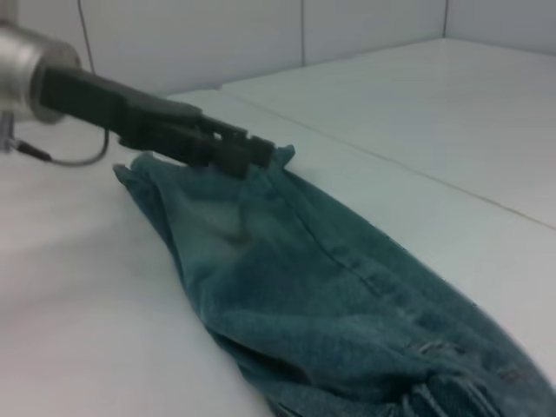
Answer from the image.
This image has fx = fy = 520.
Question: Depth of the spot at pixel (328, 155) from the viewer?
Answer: 62.6 cm

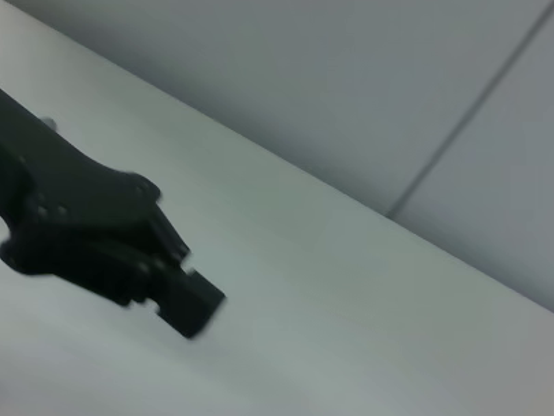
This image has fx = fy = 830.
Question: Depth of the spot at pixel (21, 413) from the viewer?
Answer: 38.8 cm

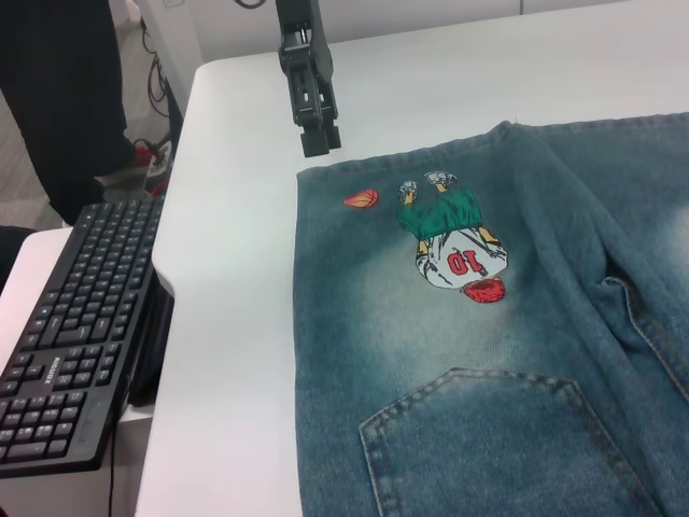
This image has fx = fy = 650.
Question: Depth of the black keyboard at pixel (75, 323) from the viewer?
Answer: 67.3 cm

